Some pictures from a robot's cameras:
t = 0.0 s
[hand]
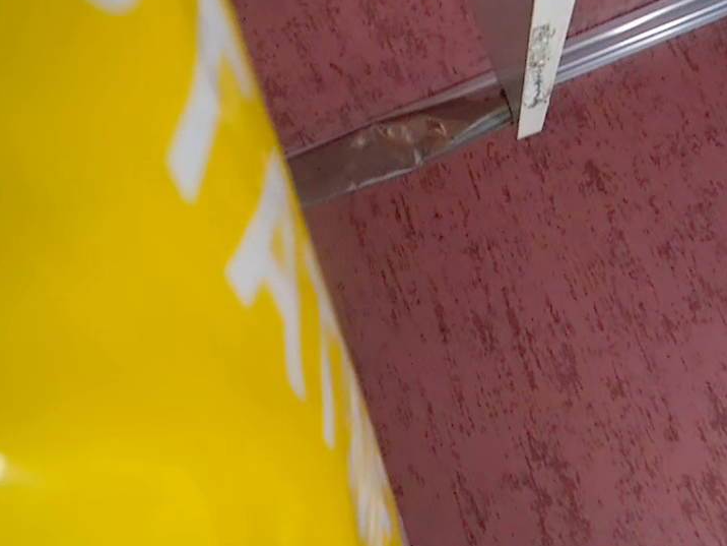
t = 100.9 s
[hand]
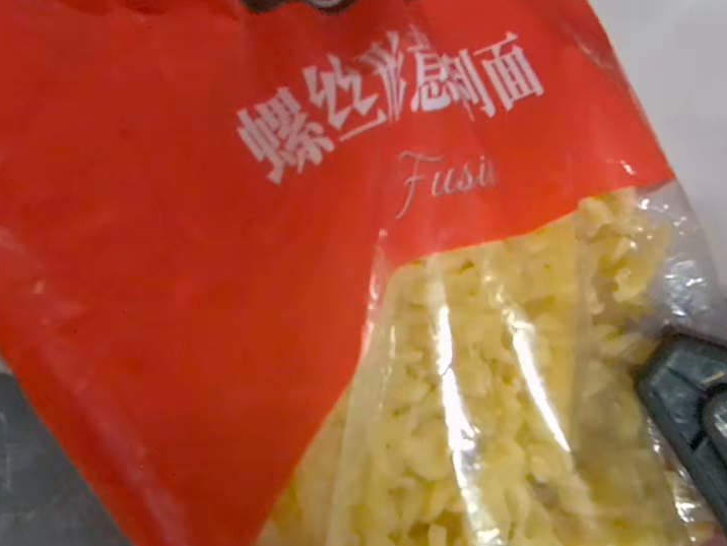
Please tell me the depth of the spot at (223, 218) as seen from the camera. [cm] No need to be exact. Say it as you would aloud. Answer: twelve centimetres
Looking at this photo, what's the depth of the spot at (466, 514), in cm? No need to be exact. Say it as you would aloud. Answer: twelve centimetres
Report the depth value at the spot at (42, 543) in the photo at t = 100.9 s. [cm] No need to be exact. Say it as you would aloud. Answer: twenty-one centimetres
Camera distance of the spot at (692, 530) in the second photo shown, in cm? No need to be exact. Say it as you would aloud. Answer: fifteen centimetres
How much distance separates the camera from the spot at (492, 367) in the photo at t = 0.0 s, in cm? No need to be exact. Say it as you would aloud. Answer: eighty-four centimetres
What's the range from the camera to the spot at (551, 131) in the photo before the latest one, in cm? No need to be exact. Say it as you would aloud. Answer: eighty-seven centimetres
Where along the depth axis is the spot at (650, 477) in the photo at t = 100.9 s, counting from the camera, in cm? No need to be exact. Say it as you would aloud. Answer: fifteen centimetres
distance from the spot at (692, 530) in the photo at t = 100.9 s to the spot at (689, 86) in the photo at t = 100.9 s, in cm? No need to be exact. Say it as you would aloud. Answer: twenty-two centimetres
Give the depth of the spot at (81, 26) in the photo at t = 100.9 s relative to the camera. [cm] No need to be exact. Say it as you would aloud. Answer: twelve centimetres
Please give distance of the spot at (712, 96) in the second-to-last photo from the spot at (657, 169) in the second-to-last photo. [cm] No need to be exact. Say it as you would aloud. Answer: ten centimetres
